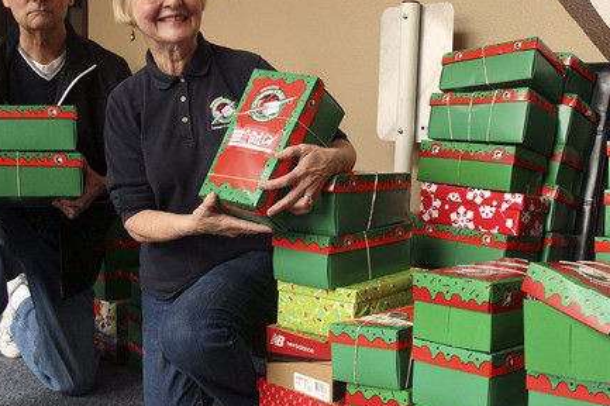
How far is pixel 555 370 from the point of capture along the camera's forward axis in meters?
1.07

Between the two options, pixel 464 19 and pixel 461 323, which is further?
pixel 464 19

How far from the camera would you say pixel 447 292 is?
1189 millimetres

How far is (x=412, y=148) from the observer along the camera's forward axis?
2.19 meters

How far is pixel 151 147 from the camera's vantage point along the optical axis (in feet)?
5.46

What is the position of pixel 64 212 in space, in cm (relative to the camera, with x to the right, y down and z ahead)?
(-65, 2, 191)

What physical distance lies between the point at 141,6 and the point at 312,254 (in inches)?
28.6

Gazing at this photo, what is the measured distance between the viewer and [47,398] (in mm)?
2052

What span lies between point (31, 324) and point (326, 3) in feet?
4.94

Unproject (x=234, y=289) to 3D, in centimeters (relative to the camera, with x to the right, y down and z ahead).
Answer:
(-16, 19, 156)

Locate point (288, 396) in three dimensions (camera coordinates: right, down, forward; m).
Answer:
(-0.04, 0.41, 1.49)

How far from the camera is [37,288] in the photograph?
199 centimetres

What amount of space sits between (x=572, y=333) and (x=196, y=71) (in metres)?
1.06

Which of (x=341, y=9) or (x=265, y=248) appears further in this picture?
(x=341, y=9)

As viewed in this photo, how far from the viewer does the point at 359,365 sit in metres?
1.31

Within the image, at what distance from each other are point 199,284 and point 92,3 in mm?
2947

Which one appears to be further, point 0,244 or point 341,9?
point 341,9

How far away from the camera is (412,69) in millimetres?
2132

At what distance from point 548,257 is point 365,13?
3.89 feet

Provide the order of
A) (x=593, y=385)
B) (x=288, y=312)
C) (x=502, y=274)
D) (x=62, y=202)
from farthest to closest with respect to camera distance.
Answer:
(x=62, y=202) → (x=288, y=312) → (x=502, y=274) → (x=593, y=385)

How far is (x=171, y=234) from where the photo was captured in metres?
1.57

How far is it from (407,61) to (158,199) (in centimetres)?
91

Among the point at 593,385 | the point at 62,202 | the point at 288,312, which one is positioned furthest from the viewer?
the point at 62,202
